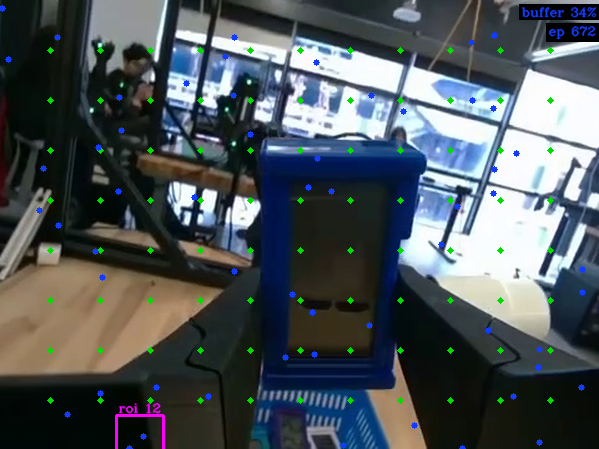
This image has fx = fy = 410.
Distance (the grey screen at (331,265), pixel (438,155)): 15.0 ft.
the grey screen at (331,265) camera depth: 0.3 ft.
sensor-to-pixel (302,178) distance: 0.3 ft.
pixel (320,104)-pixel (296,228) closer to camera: Pixel (296,228).
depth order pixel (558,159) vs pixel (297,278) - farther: Pixel (558,159).
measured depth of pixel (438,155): 14.3 ft.
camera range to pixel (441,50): 13.3 ft.
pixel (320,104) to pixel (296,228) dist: 14.0 ft.
